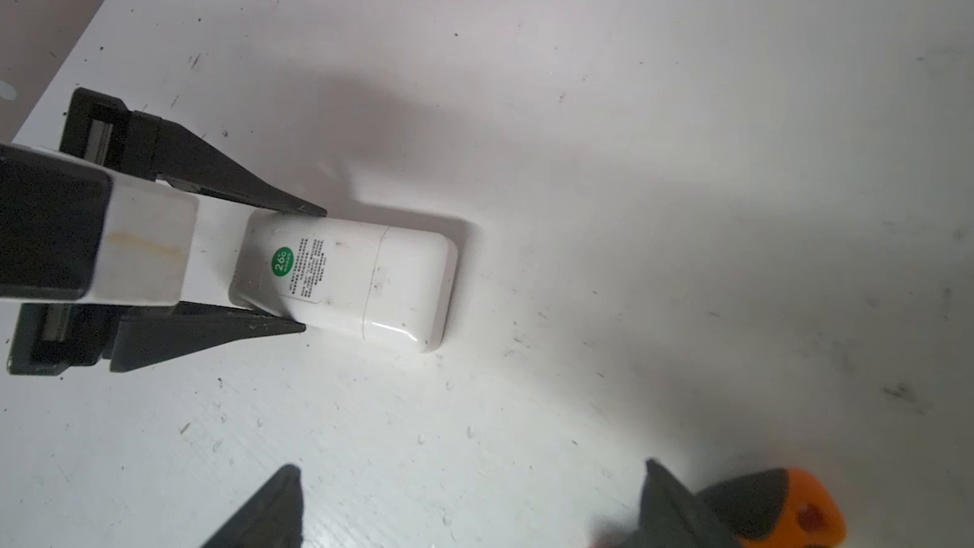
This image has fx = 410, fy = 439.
### In the gripper's frame of reference, is the orange-and-black screwdriver up or down from the jaws' axis, and how much in cm? Number only. Positive means up.
-3.4

### How far sideways must you move the gripper to be aligned with the remote control in cm? Number only. Positive means right.
-5.4

### depth of the orange-and-black screwdriver
Answer in cm. Number only.
12.3

### Does aligning the hand with the orange-and-black screwdriver involve moving right? True or false?
True.

